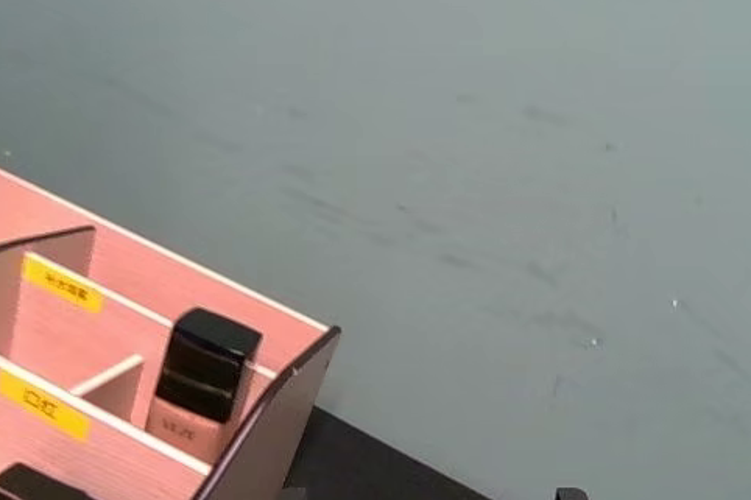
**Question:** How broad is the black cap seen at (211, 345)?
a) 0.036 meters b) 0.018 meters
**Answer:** a) 0.036 meters

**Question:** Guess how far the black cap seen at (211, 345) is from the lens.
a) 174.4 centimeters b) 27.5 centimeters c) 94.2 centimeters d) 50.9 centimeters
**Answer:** b) 27.5 centimeters

